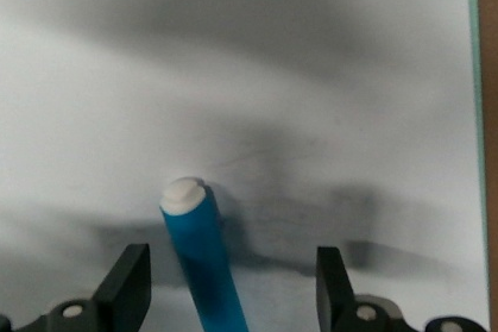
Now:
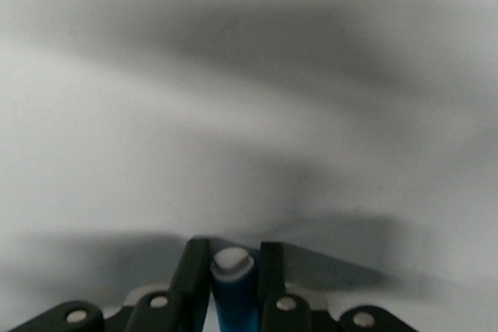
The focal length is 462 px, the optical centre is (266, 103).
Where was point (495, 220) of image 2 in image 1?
[451, 183]
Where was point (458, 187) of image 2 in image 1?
[416, 149]
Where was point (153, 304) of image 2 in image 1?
on the gripper
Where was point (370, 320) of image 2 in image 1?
on the gripper
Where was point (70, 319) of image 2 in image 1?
on the gripper
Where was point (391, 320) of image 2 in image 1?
on the gripper
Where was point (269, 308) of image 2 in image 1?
on the gripper
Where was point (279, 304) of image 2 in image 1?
on the gripper
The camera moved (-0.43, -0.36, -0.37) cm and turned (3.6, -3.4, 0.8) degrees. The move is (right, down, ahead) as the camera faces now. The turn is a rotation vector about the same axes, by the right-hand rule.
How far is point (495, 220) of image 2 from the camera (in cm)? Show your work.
Match in image 1: (451, 183)
Lens distortion: small
With the camera's turn undone = (451, 183) rotated by (-3.6, 3.4, -0.8) degrees = (488, 213)
Parallax in x = 488 - 495 = -7 px, too small to triangulate
Estimated depth: about 14.8 cm
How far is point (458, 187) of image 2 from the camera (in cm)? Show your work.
Match in image 1: (416, 149)
Lens distortion: small
With the camera's turn undone = (416, 149) rotated by (-3.6, 3.4, -0.8) degrees = (449, 178)
Parallax in x = 449 - 458 = -9 px, too small to triangulate
Estimated depth: about 14.6 cm
